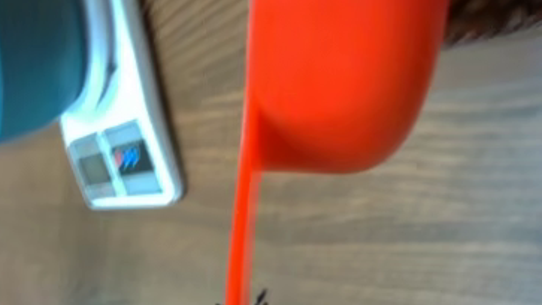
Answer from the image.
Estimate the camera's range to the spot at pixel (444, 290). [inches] around 8.2 inches
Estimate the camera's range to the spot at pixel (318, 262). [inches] around 10.2 inches
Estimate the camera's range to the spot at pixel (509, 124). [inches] around 7.0 inches
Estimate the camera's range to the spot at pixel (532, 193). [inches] around 6.9 inches
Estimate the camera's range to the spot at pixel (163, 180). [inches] around 13.0 inches
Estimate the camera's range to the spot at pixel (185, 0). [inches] around 11.9 inches
